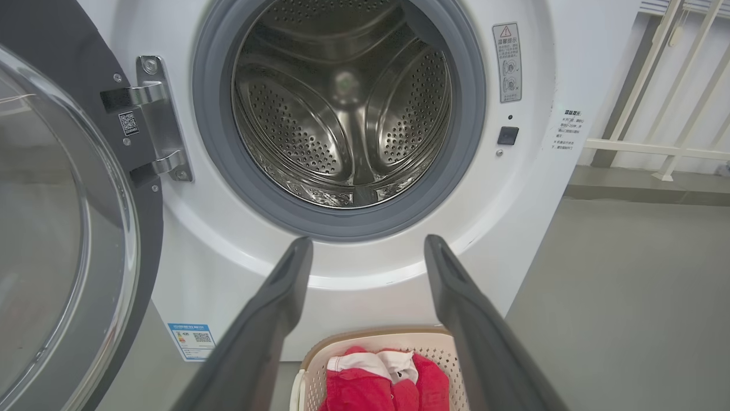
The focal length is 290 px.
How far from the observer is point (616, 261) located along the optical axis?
2.973ft

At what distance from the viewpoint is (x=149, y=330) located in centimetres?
63.8

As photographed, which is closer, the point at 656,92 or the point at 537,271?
the point at 537,271

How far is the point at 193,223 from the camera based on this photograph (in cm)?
40.1

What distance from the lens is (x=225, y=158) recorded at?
36.6cm

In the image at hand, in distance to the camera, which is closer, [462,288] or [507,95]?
[462,288]

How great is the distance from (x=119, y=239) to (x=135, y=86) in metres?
0.185

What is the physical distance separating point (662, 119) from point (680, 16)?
1.527 feet

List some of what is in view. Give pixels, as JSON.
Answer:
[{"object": "drum", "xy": [345, 110]}]

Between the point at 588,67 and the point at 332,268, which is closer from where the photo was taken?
the point at 588,67

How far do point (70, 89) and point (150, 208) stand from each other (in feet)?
0.452

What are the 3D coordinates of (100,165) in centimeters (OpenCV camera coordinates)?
(-18.5, -2.8, 19.5)

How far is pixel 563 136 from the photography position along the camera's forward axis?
1.125ft

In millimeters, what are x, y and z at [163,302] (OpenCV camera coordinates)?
(-332, 161, 472)

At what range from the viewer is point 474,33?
0.296 meters

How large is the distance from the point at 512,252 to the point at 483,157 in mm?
164

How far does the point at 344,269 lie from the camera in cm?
46.4

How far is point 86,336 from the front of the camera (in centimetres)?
22.0
